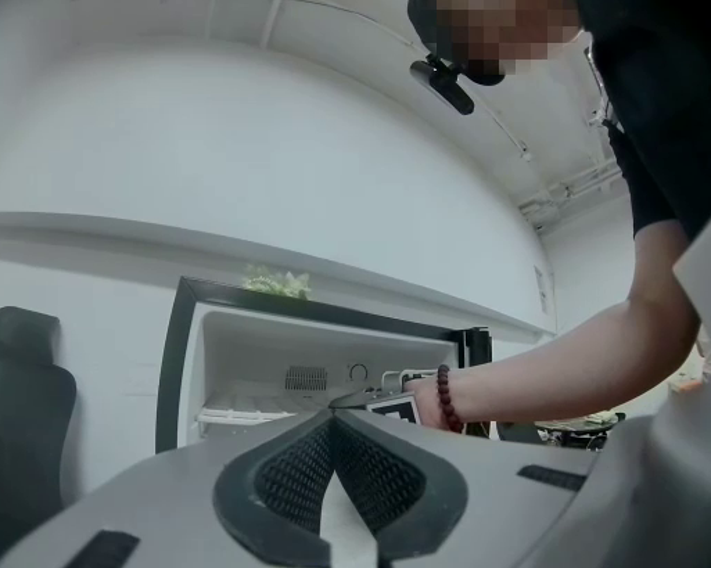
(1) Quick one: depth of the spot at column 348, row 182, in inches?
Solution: about 34.2in
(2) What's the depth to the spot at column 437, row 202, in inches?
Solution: about 46.2in
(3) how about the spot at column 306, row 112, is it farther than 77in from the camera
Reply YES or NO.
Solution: NO
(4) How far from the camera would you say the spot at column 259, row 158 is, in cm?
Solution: about 69.5cm
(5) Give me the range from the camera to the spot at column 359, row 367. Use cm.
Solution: about 44.8cm
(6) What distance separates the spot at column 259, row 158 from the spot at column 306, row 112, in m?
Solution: about 0.460m
